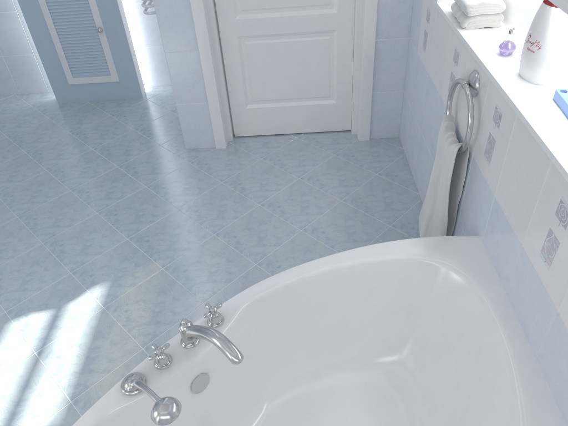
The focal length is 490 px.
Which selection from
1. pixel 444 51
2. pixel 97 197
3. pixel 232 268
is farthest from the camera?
pixel 97 197

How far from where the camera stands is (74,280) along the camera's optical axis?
8.03 feet

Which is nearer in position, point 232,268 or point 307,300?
point 307,300

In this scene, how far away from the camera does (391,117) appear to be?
10.4 ft

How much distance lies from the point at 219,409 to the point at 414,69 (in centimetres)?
208

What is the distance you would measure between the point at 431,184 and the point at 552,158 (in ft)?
3.06

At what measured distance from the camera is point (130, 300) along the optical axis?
7.63 ft

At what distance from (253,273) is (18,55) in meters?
2.93

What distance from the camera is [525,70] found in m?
1.61

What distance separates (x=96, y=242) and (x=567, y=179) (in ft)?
7.37

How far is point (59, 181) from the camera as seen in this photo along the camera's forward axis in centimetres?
312

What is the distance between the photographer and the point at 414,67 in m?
2.77

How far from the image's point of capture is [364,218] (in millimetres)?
2675

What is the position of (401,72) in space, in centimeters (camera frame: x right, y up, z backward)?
(71, 85, -298)

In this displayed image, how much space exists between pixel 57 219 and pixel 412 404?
7.06 feet

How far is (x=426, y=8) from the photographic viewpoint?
246 cm

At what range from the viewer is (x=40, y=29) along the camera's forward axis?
3.60m

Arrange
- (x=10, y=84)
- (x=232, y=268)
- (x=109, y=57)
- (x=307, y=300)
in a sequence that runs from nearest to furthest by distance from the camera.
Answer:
(x=307, y=300) → (x=232, y=268) → (x=109, y=57) → (x=10, y=84)

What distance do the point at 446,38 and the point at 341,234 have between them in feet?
3.47

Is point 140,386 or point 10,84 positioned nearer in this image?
point 140,386

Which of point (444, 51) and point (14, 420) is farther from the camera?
point (444, 51)

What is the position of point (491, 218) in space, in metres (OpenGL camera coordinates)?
(0.74, -0.02, -1.75)

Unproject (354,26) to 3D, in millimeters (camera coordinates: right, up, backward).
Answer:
(416, 1106, -2915)
